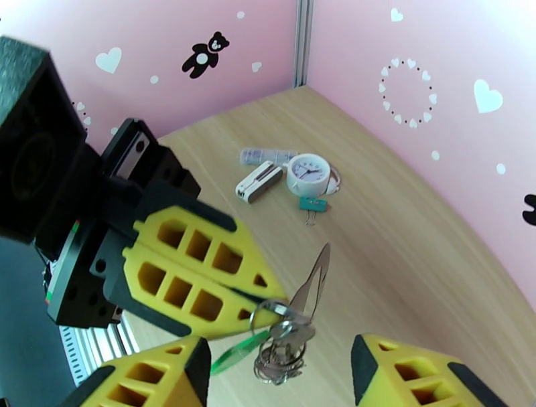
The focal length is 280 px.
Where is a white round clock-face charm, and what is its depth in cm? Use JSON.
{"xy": [307, 170], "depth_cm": 57.0}
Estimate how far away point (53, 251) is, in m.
0.091
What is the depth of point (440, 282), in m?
0.458
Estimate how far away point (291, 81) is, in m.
0.884
